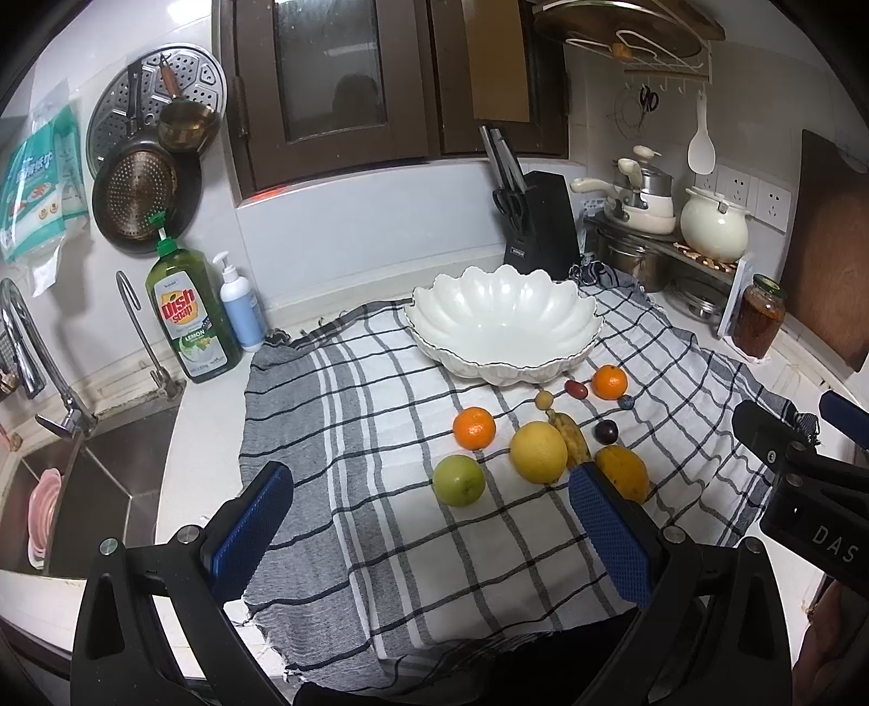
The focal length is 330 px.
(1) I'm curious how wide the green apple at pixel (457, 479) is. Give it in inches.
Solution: 2 in
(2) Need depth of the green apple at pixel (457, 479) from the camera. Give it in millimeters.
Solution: 281 mm
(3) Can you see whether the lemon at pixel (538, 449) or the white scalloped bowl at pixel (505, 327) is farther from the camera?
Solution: The white scalloped bowl
